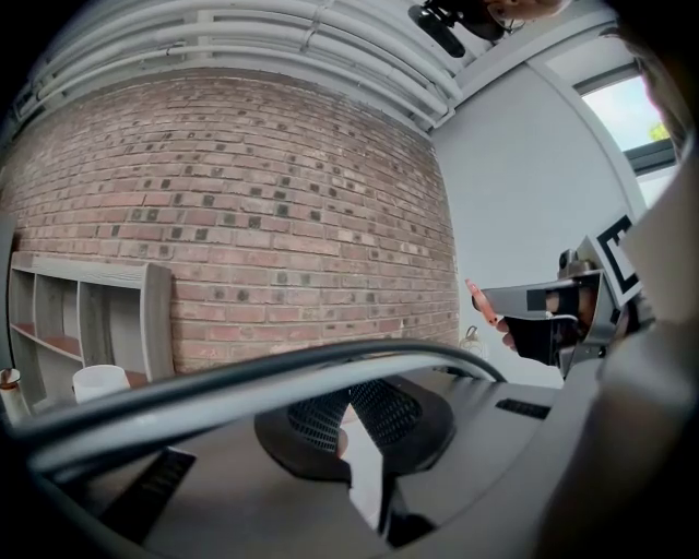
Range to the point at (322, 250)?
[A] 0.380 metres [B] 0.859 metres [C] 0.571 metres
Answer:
C
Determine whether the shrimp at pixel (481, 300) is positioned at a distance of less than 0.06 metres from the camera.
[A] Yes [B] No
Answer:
B
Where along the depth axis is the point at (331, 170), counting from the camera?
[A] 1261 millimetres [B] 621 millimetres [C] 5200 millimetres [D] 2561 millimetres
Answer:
B
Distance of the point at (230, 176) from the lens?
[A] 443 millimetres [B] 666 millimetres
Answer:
A
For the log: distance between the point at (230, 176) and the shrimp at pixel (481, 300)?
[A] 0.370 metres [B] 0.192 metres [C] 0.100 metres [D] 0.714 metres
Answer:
D
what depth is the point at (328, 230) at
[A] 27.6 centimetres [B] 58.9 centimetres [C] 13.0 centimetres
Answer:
B
